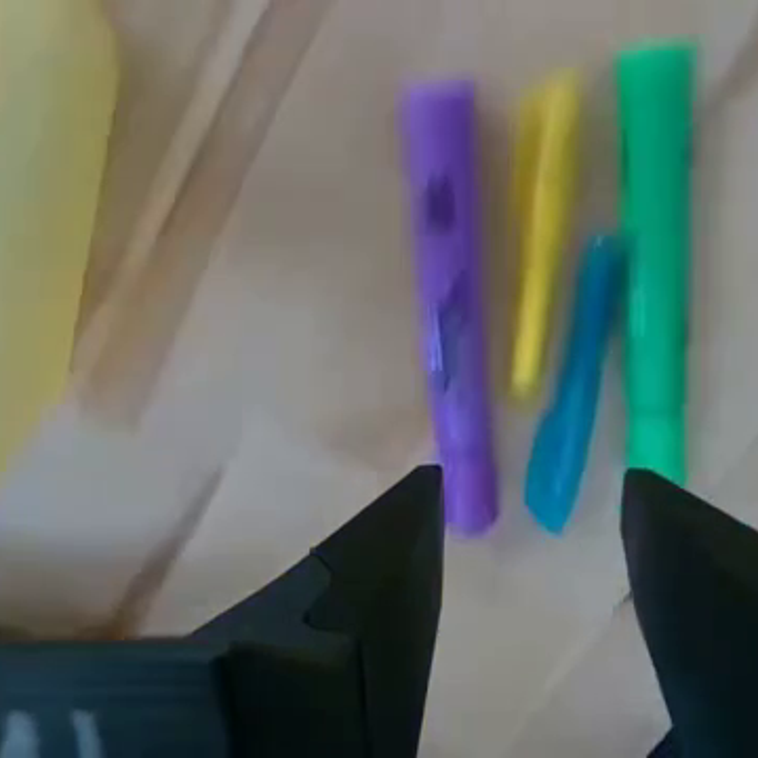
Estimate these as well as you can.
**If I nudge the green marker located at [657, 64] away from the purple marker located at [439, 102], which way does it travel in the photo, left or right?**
right

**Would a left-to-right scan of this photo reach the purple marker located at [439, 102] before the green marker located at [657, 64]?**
yes

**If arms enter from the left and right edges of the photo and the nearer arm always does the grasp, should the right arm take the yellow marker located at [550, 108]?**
yes

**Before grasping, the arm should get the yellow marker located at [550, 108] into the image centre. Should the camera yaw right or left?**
right

